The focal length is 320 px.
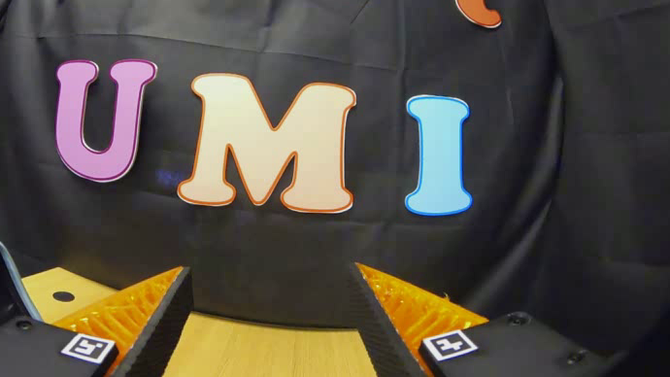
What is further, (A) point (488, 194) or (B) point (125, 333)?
(A) point (488, 194)

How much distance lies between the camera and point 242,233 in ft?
2.109

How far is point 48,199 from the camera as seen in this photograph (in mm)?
537

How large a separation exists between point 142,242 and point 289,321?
0.399 metres

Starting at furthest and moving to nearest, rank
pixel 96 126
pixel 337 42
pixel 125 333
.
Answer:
pixel 337 42 → pixel 96 126 → pixel 125 333

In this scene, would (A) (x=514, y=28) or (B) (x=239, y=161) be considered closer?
(B) (x=239, y=161)

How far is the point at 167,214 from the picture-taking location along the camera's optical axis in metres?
0.601

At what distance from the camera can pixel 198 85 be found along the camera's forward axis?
23.52 inches

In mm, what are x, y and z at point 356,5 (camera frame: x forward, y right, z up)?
(689, 81, 531)

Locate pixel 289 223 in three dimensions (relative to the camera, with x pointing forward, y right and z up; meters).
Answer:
(0.662, -0.093, -0.087)

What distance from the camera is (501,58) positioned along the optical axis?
2.478ft

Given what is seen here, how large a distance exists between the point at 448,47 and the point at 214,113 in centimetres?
63.4

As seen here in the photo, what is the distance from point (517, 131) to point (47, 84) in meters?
1.283

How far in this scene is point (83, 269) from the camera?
1.939 feet

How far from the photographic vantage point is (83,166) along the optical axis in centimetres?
54.3

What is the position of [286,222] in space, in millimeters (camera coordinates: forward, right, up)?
(661, -100, -83)

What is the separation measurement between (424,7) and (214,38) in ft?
1.923

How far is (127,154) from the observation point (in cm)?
56.0

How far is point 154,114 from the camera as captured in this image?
1.890ft

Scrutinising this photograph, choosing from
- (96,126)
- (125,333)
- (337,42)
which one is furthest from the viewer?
(337,42)

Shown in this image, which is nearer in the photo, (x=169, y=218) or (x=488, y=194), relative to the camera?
(x=169, y=218)

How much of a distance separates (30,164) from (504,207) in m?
1.259

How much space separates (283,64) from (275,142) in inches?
8.18
